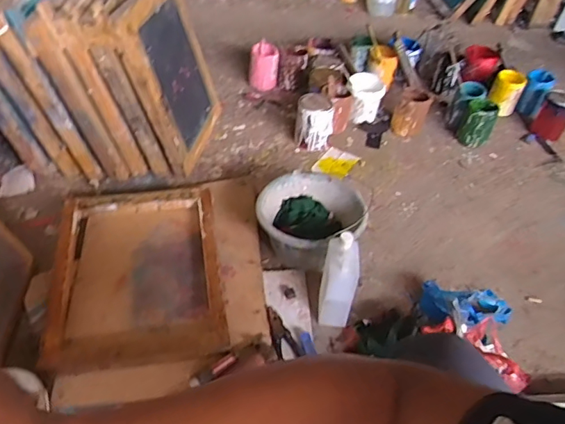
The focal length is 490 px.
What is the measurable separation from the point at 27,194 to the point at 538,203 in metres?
1.391

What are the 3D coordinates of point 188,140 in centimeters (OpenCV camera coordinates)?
(-25.5, -19.6, 132.1)

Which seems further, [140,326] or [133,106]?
[133,106]

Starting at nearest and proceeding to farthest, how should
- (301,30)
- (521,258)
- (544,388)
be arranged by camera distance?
(544,388)
(521,258)
(301,30)

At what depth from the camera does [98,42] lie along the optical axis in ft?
3.491

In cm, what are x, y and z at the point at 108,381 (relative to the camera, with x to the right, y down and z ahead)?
(-32.3, 31.4, 90.0)

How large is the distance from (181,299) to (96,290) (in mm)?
189

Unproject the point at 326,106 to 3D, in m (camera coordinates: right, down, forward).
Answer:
(0.127, -0.301, 1.389)

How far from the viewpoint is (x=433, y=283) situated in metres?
1.084

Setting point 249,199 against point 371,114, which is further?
point 371,114

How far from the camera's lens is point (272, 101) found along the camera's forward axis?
1.611 meters

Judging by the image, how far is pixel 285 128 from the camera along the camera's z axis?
4.942 ft

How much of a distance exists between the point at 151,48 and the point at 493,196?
1000 millimetres

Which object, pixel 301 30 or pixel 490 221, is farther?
pixel 301 30

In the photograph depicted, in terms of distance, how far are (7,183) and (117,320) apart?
553 mm

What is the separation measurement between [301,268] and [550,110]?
0.985 metres

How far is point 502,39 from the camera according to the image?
1.969m

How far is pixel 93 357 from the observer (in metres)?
0.911

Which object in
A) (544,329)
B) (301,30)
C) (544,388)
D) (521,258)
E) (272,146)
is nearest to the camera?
(544,388)

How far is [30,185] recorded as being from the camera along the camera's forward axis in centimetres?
127.0

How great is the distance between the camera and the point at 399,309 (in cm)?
106.4

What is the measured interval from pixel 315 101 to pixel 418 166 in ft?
1.206

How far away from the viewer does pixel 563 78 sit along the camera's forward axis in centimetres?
193.8
